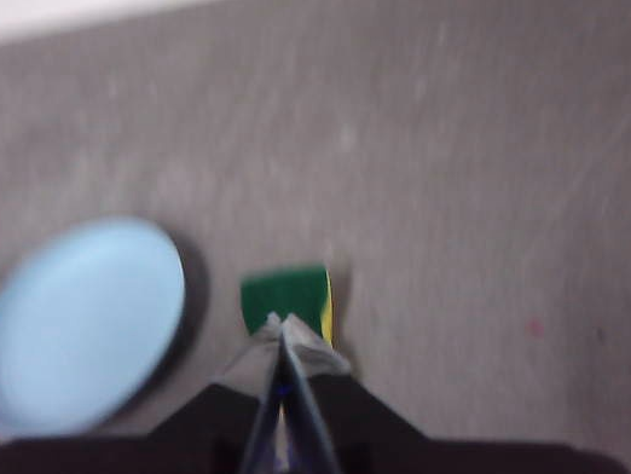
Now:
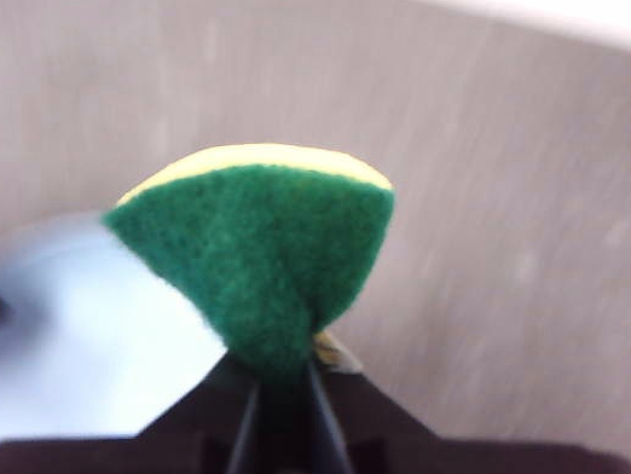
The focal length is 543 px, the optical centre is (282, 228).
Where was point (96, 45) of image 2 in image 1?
[34, 112]
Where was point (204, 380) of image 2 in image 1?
on the gripper
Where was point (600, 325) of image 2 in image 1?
[401, 160]
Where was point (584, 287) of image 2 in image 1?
[390, 138]
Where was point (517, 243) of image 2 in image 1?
[340, 126]
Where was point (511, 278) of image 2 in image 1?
[334, 153]
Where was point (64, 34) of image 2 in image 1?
[12, 114]
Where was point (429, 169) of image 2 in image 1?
[274, 100]
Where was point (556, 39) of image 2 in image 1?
out of view
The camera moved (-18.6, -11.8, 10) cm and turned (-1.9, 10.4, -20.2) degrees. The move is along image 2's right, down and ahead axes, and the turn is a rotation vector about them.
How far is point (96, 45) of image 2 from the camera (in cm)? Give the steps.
Same point in image 1: (34, 112)
Lens distortion: small
With the camera's turn undone = (34, 112) rotated by (1.9, -10.4, 20.2) degrees = (-31, -25)
Shift in x = -31 − 96 = -127 px
Pixels from centre = -31 − 282 = -313 px
Depth = (focal length × move right − pixels from centre × move ahead) / shift = (543 × (-18.6) − (-313) × 10) / (-127) = (-10099.8 − (-3130)) / (-127) = -6969.8 / (-127) = 54.9 cm
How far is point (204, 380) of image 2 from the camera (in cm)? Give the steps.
Same point in image 1: it moves with the camera, so can't triangulate
Depth by eye ≈ 9.8 cm
